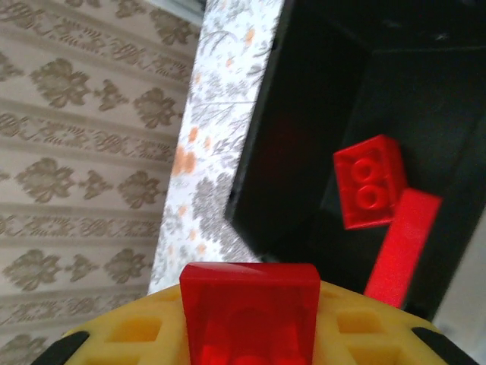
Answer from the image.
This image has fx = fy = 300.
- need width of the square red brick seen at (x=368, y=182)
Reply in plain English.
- Measured across, the square red brick seen at (x=368, y=182) comes to 37 millimeters.
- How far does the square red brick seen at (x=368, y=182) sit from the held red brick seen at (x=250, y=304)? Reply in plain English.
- The estimated distance from the square red brick seen at (x=368, y=182) to the held red brick seen at (x=250, y=304) is 125 millimeters.
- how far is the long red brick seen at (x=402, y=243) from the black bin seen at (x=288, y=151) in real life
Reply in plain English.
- The vector from the black bin to the long red brick seen at (x=402, y=243) has a length of 82 millimeters.
